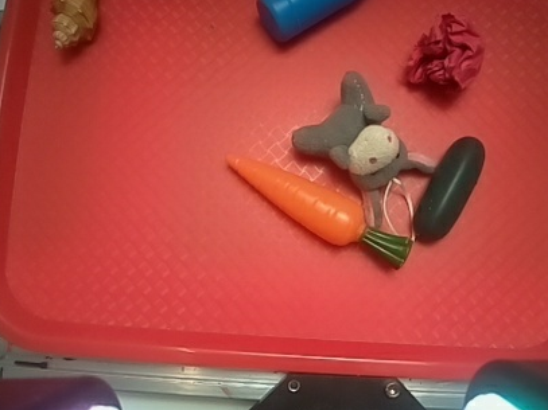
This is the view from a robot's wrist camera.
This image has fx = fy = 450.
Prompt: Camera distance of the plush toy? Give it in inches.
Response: The camera is 10.3 in from the plush toy.

